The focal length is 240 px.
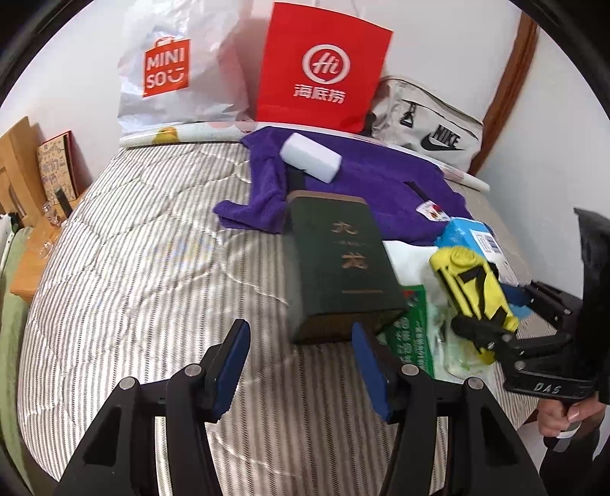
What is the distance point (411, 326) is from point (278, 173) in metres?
0.229

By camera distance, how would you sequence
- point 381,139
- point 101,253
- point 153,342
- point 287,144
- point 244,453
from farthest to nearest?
point 381,139 > point 287,144 > point 101,253 > point 153,342 > point 244,453

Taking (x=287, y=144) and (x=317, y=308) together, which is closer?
(x=317, y=308)

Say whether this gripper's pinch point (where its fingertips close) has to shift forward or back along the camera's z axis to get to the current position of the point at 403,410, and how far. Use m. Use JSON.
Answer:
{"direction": "back", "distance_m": 0.069}

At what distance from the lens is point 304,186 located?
11.72 inches

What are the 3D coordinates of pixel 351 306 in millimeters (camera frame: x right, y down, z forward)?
(32, 26, 144)

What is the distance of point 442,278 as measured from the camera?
0.520 feet

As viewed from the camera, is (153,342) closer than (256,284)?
Yes

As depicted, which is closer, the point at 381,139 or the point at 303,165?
the point at 303,165

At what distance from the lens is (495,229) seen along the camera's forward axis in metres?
0.403

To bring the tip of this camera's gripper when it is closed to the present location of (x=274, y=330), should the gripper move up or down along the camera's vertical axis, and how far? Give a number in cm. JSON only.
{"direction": "down", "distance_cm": 2.0}

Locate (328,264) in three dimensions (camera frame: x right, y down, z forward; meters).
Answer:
(0.019, 0.000, 0.160)

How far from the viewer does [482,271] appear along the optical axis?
0.547 ft

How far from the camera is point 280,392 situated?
160 millimetres

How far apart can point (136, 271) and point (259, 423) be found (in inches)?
7.07

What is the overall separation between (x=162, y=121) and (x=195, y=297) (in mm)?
329

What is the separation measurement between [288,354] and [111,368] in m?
0.157

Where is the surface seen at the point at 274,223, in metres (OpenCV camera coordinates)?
(-0.027, -0.042, 0.232)

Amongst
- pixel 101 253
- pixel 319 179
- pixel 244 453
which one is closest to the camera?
pixel 244 453

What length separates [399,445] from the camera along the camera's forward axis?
44mm

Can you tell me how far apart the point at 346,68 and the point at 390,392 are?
1.577 ft

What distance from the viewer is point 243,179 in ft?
0.986

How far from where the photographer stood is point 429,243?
0.292 metres

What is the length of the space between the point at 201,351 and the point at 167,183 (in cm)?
23.5

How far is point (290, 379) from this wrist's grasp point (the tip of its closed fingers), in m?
0.067

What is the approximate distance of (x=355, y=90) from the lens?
35.5cm

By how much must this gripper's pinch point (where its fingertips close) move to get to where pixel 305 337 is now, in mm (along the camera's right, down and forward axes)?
(4, 20, 41)
